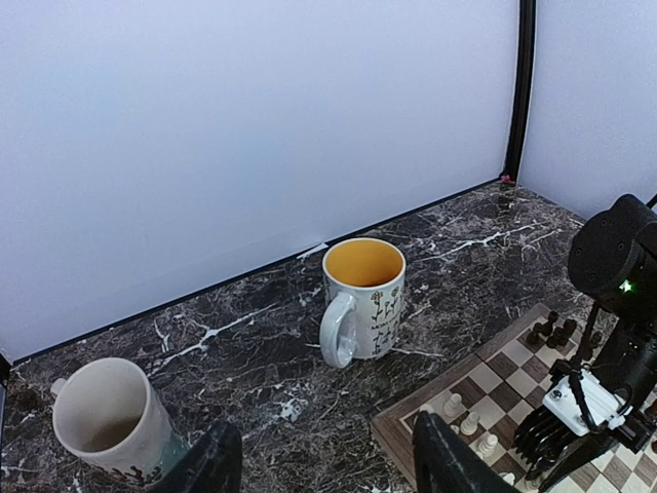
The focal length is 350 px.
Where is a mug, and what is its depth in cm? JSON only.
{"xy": [363, 267], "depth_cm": 40.7}
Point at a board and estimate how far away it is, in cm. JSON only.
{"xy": [500, 380], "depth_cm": 32.8}
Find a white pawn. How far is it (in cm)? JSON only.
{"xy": [468, 426], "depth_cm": 28.1}
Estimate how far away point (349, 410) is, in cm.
35.1
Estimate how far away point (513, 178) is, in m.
0.832
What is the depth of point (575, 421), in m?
0.148
